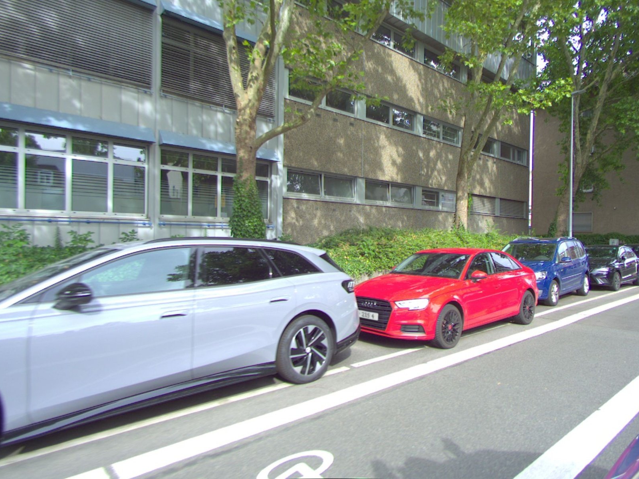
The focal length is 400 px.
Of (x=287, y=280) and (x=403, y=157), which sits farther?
(x=403, y=157)

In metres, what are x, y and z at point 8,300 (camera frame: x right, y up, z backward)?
(-2.17, -0.41, -2.87)

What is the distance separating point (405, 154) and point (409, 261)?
13.6m

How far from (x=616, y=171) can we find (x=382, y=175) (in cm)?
2165

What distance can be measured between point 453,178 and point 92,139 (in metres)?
18.0

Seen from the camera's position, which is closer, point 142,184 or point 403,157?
point 142,184

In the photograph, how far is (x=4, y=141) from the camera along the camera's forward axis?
472 inches

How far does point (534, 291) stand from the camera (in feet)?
24.9

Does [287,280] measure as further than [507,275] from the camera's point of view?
No

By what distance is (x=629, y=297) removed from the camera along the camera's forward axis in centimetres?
1034

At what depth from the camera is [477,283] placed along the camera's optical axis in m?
6.16

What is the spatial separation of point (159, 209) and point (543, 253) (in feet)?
38.5

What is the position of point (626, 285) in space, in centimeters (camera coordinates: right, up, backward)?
(1046, -151, -1315)

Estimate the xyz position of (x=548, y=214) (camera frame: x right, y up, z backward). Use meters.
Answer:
(19.27, 2.00, -32.56)

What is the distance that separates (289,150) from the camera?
15.7m

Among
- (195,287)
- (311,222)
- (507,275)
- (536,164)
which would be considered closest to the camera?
(195,287)

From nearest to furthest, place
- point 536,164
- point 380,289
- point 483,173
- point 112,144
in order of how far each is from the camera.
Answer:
1. point 380,289
2. point 112,144
3. point 483,173
4. point 536,164

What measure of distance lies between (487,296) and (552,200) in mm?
31129

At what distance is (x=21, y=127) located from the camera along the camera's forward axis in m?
10.2

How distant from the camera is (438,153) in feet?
71.4

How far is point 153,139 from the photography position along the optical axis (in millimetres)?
11528

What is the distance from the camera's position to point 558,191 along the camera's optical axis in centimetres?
2770

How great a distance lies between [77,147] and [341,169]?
31.8 feet
